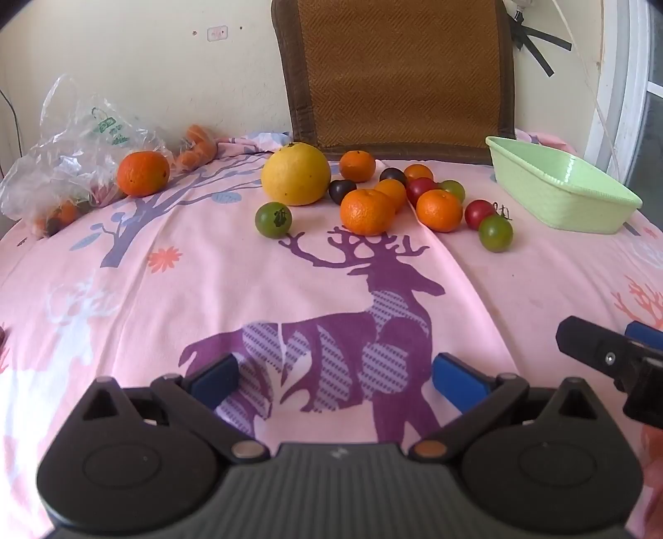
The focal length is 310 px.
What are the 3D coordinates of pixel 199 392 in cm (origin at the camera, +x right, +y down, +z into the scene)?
(-5.2, 4.0, 10.2)

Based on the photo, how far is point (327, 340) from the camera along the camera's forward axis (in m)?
0.161

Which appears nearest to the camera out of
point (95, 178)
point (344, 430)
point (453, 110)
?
point (344, 430)

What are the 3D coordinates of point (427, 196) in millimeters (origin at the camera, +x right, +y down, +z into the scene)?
(70, -70, 231)

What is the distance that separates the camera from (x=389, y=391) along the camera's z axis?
0.140 meters

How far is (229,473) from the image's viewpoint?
5.1 centimetres

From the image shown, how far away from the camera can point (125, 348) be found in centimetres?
15.4

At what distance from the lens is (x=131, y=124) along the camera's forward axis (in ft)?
1.052

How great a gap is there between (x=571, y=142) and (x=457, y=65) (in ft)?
1.085

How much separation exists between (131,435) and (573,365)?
20.6 centimetres

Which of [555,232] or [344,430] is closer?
[344,430]

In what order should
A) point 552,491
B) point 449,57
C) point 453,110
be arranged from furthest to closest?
point 453,110 → point 449,57 → point 552,491

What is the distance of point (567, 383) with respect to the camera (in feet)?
0.258

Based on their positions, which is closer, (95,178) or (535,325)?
(535,325)

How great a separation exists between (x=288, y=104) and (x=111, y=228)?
0.326m

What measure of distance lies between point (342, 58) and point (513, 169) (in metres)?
0.301

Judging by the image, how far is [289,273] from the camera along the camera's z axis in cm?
20.4

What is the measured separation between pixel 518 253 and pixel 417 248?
3.38 inches

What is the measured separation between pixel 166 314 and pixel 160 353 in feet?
0.102

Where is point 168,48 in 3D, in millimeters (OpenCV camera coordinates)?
(-275, -382, 329)

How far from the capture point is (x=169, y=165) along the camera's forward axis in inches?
13.78

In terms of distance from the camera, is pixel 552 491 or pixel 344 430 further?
pixel 344 430

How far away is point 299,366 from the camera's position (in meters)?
0.150
